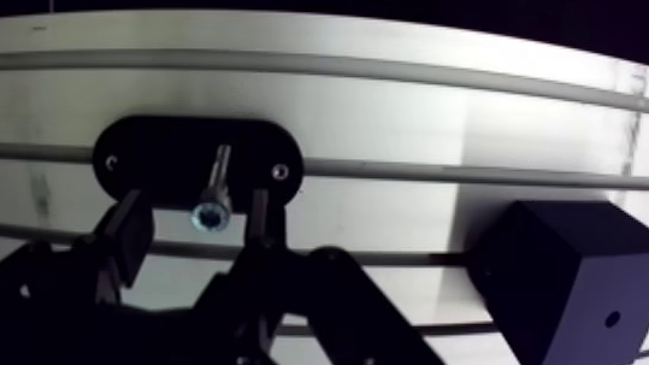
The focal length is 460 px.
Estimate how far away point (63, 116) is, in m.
0.22
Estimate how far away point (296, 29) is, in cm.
20.8
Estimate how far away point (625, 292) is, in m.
0.17
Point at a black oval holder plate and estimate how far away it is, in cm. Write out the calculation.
Position in the image: (155, 149)
Edges: (93, 159), (302, 168)
Span in the image = √((302 - 93)² + (168 - 159)²) = 209 px
Physical span ≈ 10.3 cm
Depth = focal length × physical span / span in the image = 460 × 10.3 / 209 = 22.7 cm
